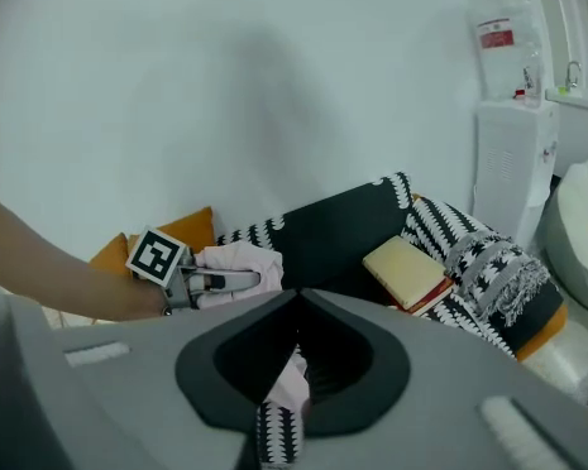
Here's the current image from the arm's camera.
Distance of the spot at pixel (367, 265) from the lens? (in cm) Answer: approximately 70.3 centimetres
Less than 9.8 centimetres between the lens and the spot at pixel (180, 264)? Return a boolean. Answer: false
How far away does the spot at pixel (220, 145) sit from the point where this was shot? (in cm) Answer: approximately 59.5 centimetres
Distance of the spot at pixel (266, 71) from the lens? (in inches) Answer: approximately 18.8 inches
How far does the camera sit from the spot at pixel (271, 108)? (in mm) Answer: approximately 547 millimetres
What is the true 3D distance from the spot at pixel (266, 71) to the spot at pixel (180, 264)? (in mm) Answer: approximately 618 millimetres
